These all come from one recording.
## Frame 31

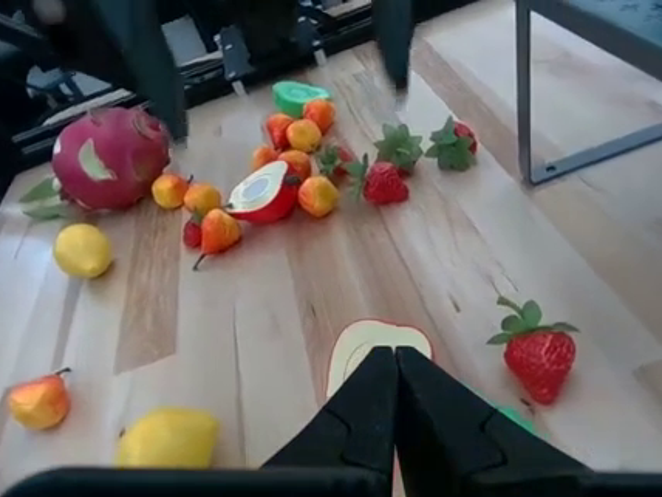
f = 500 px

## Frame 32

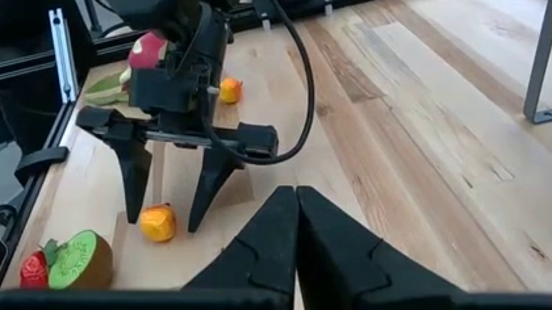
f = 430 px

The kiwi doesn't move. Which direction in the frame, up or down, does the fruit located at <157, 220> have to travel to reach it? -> Down
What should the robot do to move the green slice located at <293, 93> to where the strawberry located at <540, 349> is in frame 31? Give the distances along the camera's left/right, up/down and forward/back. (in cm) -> 14.5cm to the right, 22.2cm down, 27.9cm back
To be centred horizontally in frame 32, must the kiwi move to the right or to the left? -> Right
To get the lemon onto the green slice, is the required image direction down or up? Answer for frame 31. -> Up
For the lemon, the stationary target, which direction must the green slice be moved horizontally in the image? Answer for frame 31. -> Left
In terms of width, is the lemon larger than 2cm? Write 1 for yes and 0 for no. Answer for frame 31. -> 1
